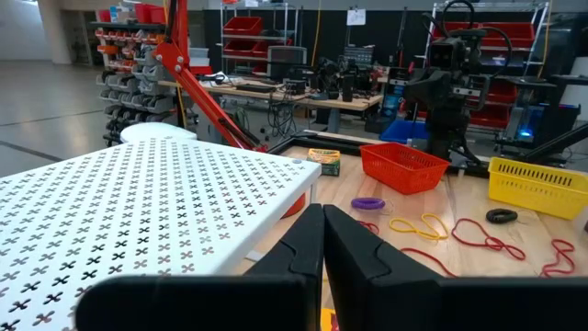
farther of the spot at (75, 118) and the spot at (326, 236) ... the spot at (75, 118)
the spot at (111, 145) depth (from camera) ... 304.8 cm
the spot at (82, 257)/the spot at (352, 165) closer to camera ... the spot at (82, 257)
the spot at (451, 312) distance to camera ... 3.5 cm
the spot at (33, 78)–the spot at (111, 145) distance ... 360.4 cm
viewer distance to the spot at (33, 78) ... 510.3 cm
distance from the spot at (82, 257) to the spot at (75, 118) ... 463.2 cm
